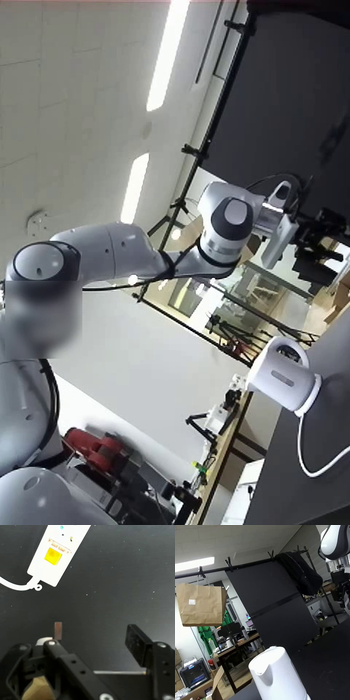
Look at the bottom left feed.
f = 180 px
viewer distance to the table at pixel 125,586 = 32cm
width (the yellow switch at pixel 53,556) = 2cm
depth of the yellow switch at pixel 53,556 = 26cm
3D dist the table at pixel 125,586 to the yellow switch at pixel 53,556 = 15cm
